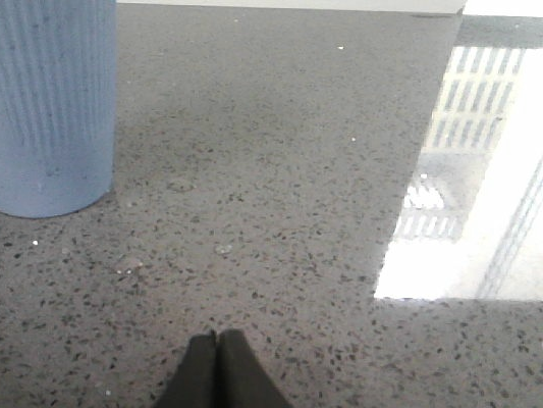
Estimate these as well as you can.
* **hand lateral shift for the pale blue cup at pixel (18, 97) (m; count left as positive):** +0.067
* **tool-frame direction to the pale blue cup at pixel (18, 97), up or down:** up
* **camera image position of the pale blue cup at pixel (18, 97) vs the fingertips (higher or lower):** higher
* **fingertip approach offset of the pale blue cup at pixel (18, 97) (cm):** 7.6
